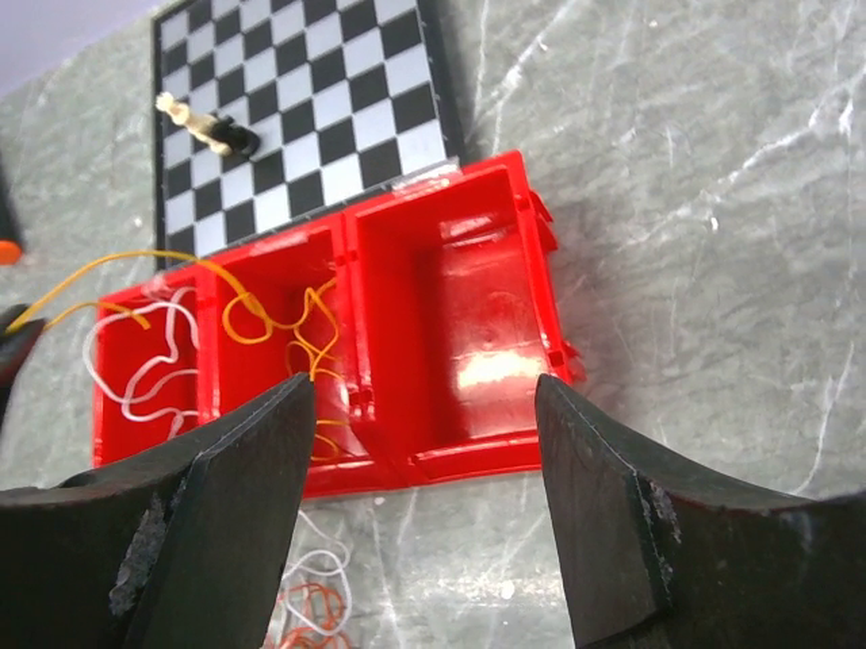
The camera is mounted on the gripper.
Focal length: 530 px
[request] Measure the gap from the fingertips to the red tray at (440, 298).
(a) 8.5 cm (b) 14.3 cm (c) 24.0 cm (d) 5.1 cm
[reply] (c)
